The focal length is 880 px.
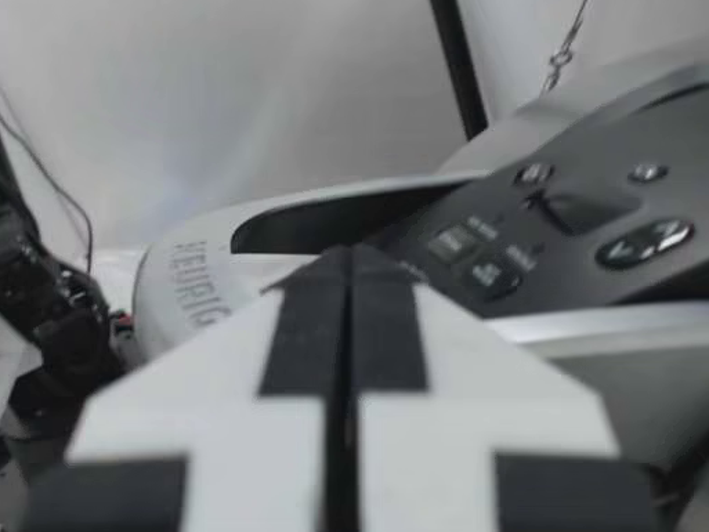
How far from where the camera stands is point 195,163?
0.882m

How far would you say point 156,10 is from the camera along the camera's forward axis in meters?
0.790

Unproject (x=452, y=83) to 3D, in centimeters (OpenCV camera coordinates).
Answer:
(9.2, -17.1, 83.0)

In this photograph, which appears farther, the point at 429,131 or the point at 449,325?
the point at 429,131

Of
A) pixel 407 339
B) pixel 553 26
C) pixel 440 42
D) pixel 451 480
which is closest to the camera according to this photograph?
pixel 451 480

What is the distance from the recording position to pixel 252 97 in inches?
33.15

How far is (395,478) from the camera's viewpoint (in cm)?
6.4

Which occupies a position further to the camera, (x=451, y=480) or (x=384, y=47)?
(x=384, y=47)

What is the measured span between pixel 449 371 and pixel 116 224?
886 millimetres

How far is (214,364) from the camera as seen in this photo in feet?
0.260

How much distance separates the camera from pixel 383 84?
0.839m

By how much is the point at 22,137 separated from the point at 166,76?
0.176 meters

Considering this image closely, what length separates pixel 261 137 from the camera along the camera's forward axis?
2.841 feet

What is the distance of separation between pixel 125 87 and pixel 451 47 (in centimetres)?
30.9

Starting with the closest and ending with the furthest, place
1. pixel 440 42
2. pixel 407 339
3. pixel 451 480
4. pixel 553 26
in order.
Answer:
pixel 451 480
pixel 407 339
pixel 553 26
pixel 440 42

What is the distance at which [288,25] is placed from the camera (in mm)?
805

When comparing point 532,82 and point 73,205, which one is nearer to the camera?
point 532,82

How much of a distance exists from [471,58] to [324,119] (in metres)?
0.152

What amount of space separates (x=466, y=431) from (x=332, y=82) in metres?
0.791

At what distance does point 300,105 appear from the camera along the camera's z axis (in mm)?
848

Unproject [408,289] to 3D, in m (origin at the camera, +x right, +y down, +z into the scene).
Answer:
(0.006, 0.003, 0.097)

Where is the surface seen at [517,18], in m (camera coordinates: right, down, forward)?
(0.129, -0.196, 0.703)

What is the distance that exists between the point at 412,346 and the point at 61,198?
90.2 cm
